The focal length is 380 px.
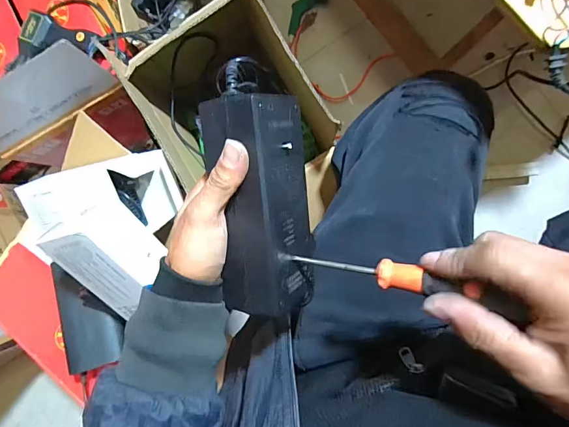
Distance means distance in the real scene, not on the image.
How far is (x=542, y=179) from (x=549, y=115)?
0.455ft

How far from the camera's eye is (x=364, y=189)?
0.437m

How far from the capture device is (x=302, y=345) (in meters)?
0.442

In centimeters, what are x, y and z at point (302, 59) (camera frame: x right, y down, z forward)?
(4.2, -36.3, 87.0)

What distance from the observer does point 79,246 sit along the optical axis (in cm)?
46.2

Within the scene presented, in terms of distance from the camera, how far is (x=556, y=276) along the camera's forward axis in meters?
0.205

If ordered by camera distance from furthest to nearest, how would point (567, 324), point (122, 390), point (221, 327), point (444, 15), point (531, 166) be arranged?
1. point (531, 166)
2. point (444, 15)
3. point (221, 327)
4. point (122, 390)
5. point (567, 324)

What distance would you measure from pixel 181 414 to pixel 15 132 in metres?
0.602

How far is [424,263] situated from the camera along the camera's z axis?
257 mm

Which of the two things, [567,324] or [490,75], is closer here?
[567,324]

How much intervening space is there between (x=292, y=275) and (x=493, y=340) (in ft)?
0.486

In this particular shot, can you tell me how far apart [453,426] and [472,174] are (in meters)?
0.256

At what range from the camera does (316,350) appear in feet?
1.434

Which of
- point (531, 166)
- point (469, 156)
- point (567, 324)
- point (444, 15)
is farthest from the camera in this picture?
point (531, 166)

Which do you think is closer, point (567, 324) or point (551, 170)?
point (567, 324)

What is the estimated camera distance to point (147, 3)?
763 mm

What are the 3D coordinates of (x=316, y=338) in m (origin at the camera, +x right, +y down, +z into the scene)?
(0.036, 0.144, 0.444)

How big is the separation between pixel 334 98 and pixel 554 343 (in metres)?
0.742

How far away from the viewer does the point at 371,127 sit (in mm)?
468

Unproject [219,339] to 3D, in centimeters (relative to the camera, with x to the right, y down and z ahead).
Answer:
(-5.5, 10.5, 32.1)

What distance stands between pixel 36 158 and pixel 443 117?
28.98 inches

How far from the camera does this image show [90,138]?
0.593 meters

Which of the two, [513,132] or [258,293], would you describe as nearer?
[258,293]
